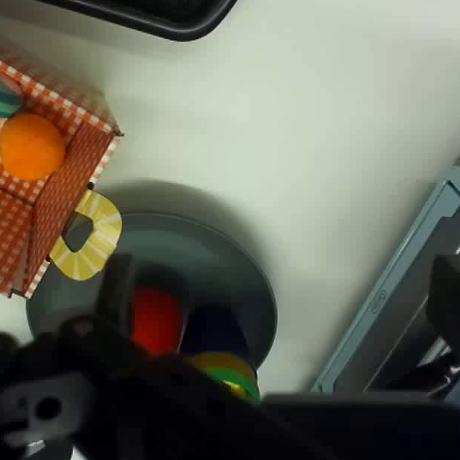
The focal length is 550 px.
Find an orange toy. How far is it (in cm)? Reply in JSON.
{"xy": [30, 142], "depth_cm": 44.7}
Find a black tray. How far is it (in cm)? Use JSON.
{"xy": [179, 15], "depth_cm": 43.0}
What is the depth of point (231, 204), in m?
0.517
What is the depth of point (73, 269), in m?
0.428
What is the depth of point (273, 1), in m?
0.432
